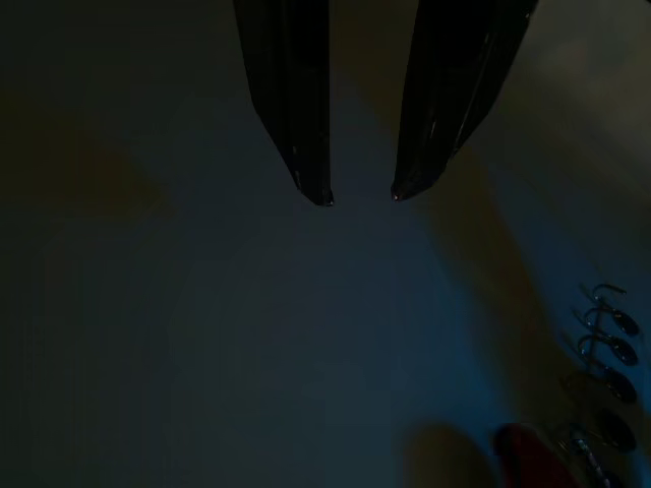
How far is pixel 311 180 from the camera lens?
97mm

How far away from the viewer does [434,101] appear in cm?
7.2

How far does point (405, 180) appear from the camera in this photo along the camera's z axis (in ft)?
0.32

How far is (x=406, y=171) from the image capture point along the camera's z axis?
9.5 cm

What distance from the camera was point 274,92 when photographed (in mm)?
73

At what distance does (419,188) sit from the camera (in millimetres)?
99

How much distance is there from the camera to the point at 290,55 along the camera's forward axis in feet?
0.22

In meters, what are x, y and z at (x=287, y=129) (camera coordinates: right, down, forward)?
(-0.008, -0.024, 0.081)

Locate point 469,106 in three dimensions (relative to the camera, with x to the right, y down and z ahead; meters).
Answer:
(0.026, -0.026, 0.073)

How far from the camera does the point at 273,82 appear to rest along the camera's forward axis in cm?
7.2

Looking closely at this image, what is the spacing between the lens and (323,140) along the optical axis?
8.6 centimetres

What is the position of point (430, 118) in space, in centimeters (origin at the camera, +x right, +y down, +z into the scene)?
(2.0, -2.4, 7.5)
